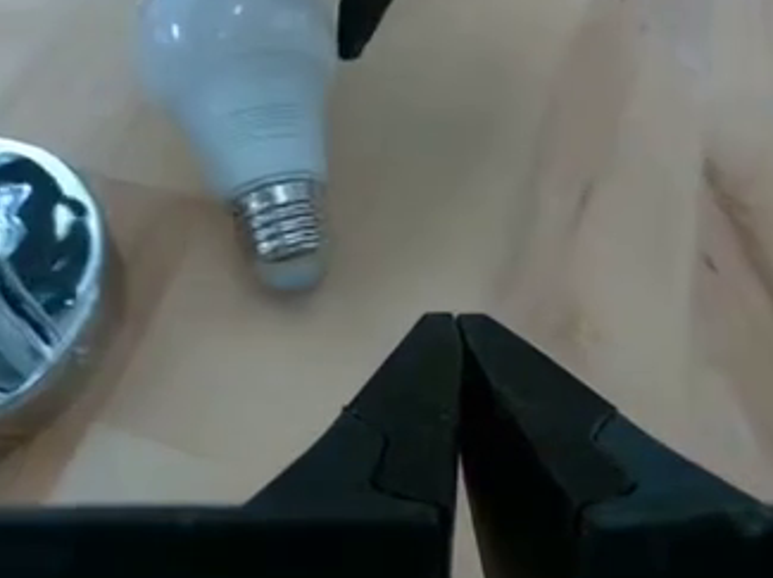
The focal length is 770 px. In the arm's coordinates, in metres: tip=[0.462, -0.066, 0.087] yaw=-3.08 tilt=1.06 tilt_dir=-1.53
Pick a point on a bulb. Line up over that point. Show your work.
Bulb: pixel (234, 22)
Spot straight below the gripper: (424, 537)
Error right in the image ≈ -0.049 m
Error up in the image ≈ 0.110 m
Image right, in the arm's axes = (cos(yaw), sin(yaw)) = (cos(-3.08), sin(-3.08)) = (-0.998, -0.062)
Image up, in the arm's axes = (-sin(yaw), cos(yaw)) = (0.062, -0.998)
Move = error right × image right + error up × image up = -0.049 × (-0.998, -0.062) + 0.110 × (0.062, -0.998) = (0.056, -0.107) m
Goal = tip + move = (0.462, -0.066) + (0.056, -0.107) = (0.518, -0.173) m
Distance to move = √(0.056² + (-0.107)²) = 0.121 m
Lined up already (within 0.02 m)? 0.121 ≥ 0.02, so no
